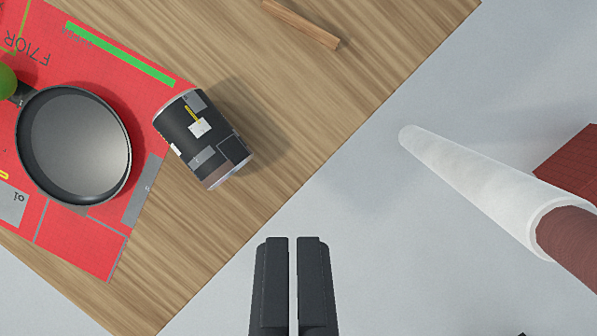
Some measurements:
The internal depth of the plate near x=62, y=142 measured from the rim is 0.013 meters.
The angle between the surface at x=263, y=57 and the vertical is 90 degrees.
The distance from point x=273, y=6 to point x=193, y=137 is 0.181 meters.
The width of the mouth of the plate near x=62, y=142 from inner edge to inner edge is 0.166 meters.
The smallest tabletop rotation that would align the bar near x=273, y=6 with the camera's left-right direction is 29 degrees.
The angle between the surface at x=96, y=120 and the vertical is 90 degrees.
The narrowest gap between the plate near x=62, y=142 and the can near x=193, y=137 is 0.058 meters.
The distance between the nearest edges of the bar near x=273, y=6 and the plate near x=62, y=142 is 0.234 meters.
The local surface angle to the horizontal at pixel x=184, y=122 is 13 degrees.
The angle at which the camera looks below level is 76 degrees.
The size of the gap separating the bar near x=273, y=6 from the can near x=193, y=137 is 0.120 meters.
